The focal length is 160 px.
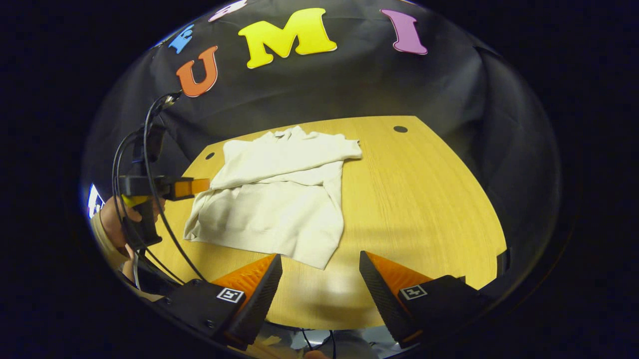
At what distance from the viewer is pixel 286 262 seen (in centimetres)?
25.4

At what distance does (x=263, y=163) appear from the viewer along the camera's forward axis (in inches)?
18.76

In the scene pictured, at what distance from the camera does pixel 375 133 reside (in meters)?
0.506

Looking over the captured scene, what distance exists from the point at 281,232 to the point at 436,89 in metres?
0.807

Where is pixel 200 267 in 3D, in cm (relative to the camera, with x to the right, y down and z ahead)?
(-28.3, 22.5, 24.8)

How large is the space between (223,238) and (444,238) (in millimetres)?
464

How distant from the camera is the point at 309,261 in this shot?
0.247 meters

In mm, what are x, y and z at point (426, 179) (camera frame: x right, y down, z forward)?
(255, -10, 326)

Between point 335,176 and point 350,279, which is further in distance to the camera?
point 335,176

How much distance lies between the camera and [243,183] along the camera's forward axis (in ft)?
1.312

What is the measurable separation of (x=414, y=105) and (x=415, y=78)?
5.64 inches

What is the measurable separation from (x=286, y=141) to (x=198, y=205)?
1.283 feet

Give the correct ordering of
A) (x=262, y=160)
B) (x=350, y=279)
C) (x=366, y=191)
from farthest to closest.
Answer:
(x=262, y=160) → (x=366, y=191) → (x=350, y=279)

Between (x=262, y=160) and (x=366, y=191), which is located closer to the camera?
(x=366, y=191)

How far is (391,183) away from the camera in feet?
1.119

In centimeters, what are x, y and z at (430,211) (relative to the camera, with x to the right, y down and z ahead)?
(22.5, 6.4, 26.8)

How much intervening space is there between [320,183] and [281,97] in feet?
1.569

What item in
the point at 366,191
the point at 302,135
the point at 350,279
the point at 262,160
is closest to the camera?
the point at 350,279

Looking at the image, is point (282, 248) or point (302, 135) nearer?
point (282, 248)

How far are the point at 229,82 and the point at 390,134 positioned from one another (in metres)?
0.721

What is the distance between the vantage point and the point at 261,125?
2.216ft

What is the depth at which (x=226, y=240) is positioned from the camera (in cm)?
29.4

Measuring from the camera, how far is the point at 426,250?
0.216 m
